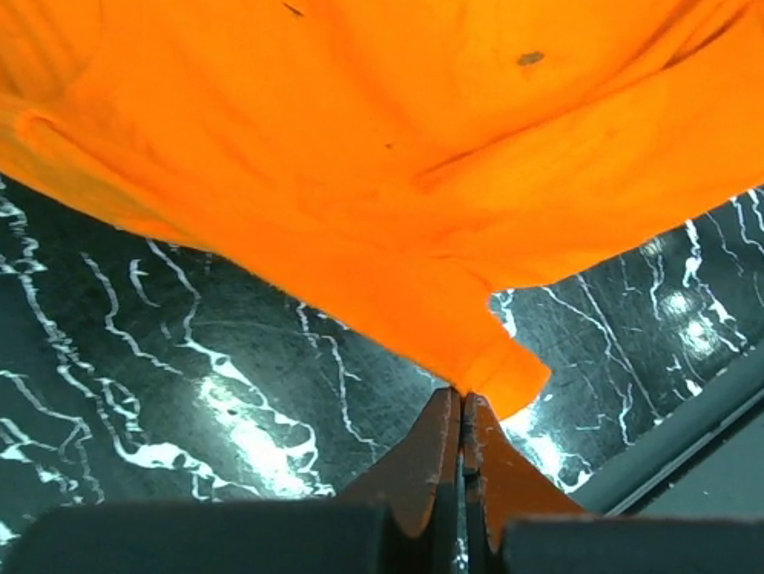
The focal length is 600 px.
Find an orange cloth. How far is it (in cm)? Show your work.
Pixel: (410, 135)
Endpoints: (26, 183), (760, 183)
Size in pixels = 760 − 26 = 734 px
Real size ≈ 42.0 cm
Depth = focal length × real size ÷ size in pixels = 600 × 42.0 ÷ 734 = 34.3 cm
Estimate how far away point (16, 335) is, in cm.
31.4
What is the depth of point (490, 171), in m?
0.34
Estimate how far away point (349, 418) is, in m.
0.36
